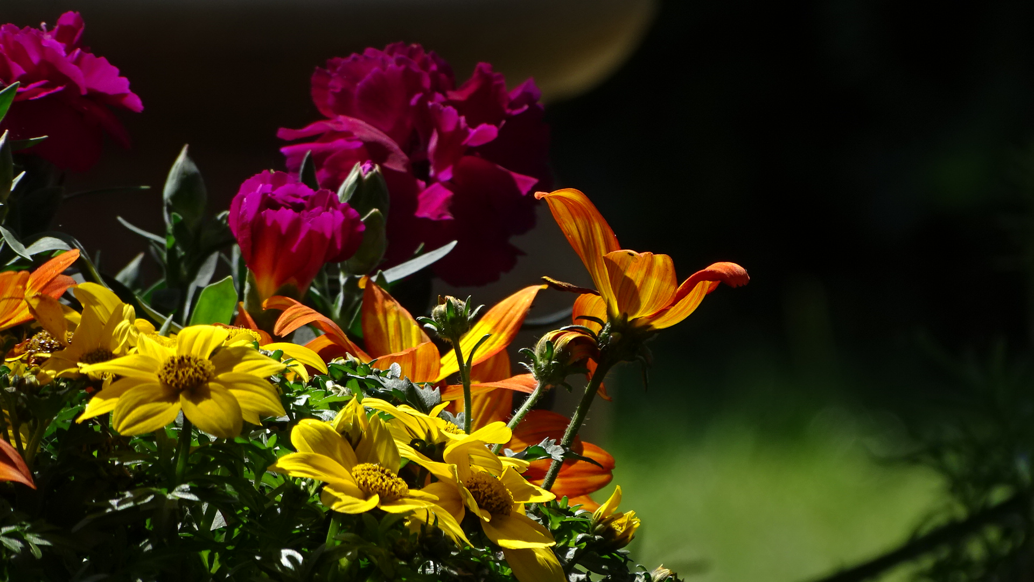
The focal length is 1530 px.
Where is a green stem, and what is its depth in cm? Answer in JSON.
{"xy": [578, 418], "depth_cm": 25.6}
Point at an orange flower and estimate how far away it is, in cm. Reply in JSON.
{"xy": [405, 333], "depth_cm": 29.4}
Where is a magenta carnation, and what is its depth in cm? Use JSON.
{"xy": [433, 152], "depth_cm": 33.9}
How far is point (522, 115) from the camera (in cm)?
35.7
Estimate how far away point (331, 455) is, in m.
0.236
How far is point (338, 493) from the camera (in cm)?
22.8
